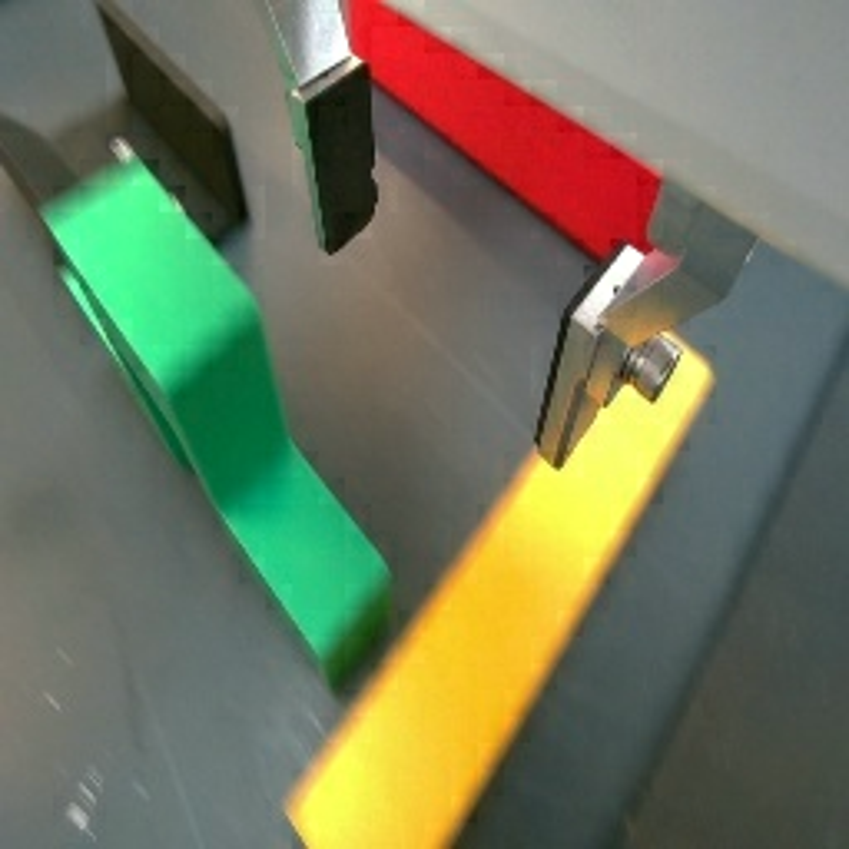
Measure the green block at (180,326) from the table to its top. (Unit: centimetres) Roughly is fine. 10 centimeters
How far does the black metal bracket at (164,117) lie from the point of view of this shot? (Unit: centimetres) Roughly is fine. 29 centimeters
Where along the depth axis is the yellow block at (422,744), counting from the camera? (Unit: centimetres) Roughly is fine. 15 centimeters
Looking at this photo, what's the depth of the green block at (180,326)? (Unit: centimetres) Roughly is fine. 13 centimeters
